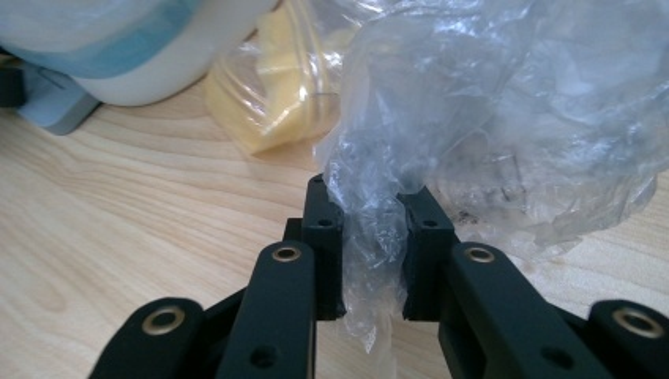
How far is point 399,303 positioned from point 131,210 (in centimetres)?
15.8

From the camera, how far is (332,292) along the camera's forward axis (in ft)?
0.267

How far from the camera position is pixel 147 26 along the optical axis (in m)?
0.170

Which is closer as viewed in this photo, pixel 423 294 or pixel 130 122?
pixel 423 294

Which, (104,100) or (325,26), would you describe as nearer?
(325,26)

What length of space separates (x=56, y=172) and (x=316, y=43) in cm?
16.9

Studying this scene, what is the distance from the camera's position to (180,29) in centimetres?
18.6

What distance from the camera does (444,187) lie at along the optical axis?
0.336 feet

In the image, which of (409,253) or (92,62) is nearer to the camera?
(409,253)

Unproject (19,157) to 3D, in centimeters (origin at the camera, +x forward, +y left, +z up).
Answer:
(20.8, 19.2, 2.0)

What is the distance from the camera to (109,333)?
15.3cm

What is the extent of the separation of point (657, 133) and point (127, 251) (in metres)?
0.215

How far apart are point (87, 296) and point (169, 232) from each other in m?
0.046

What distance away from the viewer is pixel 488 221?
10.7 centimetres

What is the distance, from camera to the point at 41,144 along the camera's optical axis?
0.211 m

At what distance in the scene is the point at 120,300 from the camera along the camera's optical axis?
0.160m

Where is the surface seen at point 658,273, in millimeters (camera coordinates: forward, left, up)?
(143, -136, -35)
